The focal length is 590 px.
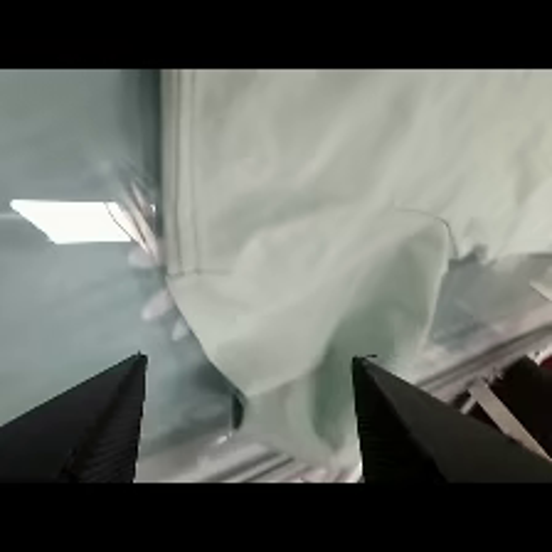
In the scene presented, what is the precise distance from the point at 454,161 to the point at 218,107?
0.170m

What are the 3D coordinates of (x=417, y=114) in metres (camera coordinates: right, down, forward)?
(0.067, -0.071, 0.247)

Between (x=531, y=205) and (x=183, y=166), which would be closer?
(x=183, y=166)

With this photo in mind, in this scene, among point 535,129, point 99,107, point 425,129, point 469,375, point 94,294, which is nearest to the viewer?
point 99,107

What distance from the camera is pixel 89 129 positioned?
15.4 cm

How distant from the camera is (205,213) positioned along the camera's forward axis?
0.199 metres

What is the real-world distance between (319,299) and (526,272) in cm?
30.4

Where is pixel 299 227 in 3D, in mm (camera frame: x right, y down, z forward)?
(17, -24, 243)

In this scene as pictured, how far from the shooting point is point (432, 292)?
36.0 centimetres

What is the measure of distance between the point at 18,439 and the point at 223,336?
0.605ft

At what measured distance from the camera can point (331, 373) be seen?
357 millimetres

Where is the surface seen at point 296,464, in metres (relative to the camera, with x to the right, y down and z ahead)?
(0.029, 0.133, 0.439)

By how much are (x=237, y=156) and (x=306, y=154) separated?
3.4 centimetres

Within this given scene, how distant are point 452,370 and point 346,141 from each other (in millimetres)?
404

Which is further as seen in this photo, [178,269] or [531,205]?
[531,205]

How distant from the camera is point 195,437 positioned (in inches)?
12.12

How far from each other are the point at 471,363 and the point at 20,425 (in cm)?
57.9

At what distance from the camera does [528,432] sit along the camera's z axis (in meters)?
0.599

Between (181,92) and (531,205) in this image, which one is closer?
(181,92)

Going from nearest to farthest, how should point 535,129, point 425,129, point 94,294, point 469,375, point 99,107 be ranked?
point 99,107, point 94,294, point 425,129, point 535,129, point 469,375

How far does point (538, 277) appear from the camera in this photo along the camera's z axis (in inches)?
22.04

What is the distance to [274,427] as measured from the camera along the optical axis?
355 mm

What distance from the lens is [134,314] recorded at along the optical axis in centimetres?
21.2
